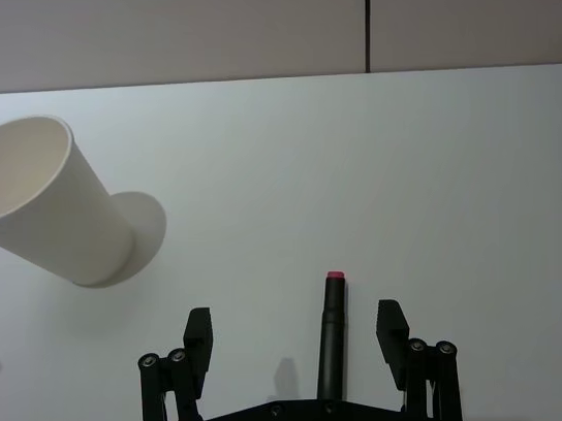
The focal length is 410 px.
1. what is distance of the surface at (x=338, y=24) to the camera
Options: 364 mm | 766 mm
364 mm
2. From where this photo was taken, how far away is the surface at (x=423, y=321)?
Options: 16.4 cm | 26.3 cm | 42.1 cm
26.3 cm
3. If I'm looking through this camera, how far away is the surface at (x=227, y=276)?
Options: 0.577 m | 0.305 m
0.305 m
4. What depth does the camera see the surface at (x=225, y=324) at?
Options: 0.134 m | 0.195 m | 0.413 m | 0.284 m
0.284 m
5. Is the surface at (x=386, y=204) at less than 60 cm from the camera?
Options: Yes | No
Yes
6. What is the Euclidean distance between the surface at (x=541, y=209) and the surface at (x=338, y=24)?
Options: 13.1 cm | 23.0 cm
23.0 cm
